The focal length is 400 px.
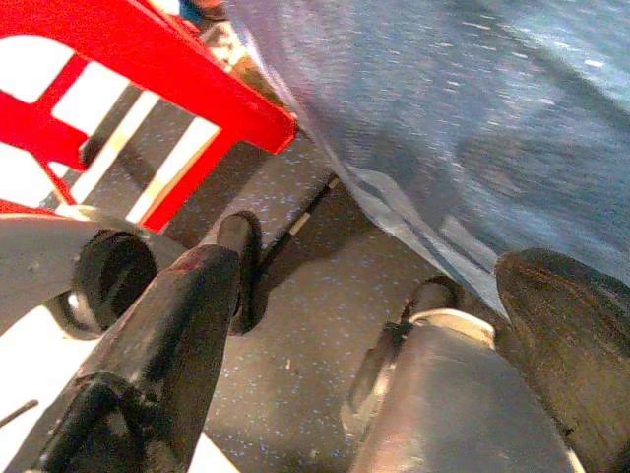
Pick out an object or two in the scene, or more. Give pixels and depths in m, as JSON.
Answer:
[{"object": "speckled grey floor", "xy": [306, 334], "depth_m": 0.651}]

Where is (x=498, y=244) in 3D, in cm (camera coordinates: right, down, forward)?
(9.2, 0.6, 19.9)

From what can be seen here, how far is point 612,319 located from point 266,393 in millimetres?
671

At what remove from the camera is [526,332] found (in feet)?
0.30

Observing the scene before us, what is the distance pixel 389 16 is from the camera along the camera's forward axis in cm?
14.1

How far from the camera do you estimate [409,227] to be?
300 millimetres

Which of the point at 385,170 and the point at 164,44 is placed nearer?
the point at 385,170

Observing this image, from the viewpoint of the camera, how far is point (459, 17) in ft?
0.38

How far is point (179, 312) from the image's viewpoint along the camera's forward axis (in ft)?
0.22

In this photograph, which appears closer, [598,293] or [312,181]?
[598,293]

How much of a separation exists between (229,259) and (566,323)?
2.83 inches

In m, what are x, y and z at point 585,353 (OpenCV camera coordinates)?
(0.049, 0.022, 0.072)

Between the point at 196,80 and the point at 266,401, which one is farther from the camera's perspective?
the point at 266,401

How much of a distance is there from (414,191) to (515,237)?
0.07 meters

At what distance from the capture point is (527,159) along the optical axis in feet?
0.44

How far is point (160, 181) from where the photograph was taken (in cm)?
73.2

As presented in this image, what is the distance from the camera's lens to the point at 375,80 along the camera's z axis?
0.18 metres

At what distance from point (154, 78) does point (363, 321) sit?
1.446ft
